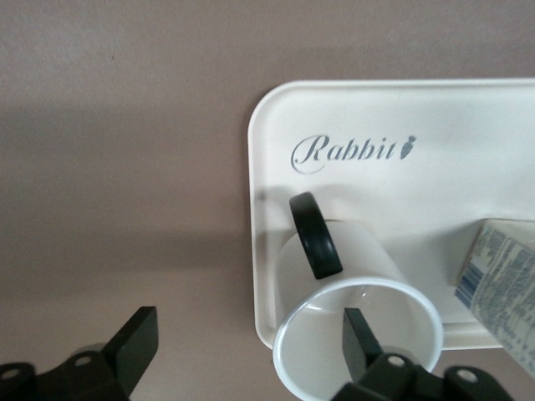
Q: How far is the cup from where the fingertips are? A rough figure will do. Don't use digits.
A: fifty-one millimetres
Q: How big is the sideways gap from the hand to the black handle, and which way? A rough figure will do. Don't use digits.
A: thirty-four millimetres right
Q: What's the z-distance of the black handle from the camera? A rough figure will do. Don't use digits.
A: one hundred seventy-one millimetres
